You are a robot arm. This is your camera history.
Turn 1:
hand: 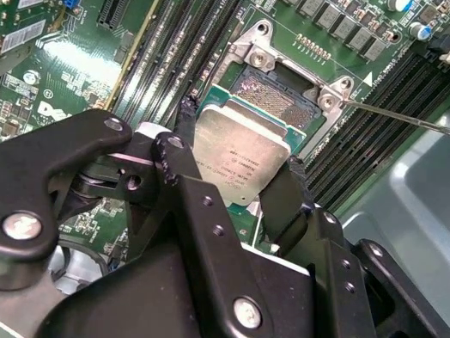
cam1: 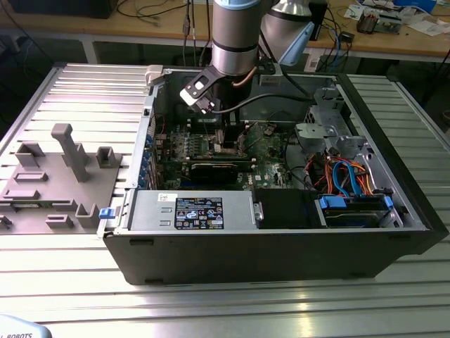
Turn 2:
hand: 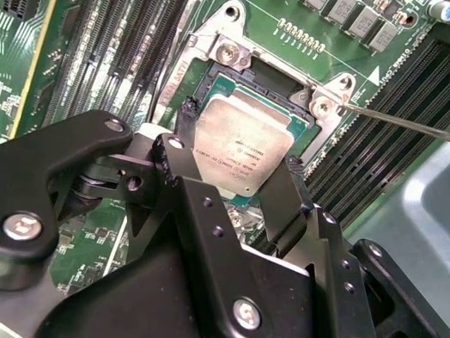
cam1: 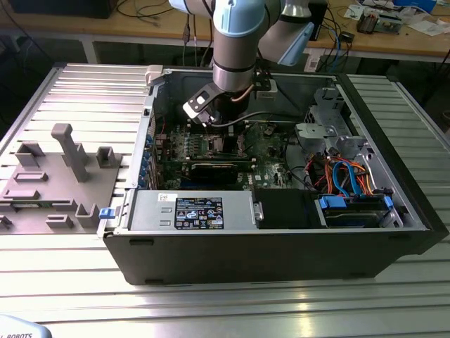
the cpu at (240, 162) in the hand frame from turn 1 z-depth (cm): 14.7
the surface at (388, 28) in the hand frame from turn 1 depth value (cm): 17.5
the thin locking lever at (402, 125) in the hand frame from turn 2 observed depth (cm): 11.7
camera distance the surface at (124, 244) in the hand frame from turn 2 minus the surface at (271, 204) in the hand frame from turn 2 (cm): 3.9
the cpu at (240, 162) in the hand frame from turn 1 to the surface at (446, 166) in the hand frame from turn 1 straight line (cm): 12.7
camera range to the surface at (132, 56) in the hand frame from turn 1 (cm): 17.3
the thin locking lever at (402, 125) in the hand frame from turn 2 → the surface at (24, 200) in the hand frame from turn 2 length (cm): 11.5
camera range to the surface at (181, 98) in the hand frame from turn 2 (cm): 14.2
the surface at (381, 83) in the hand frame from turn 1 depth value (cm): 19.0
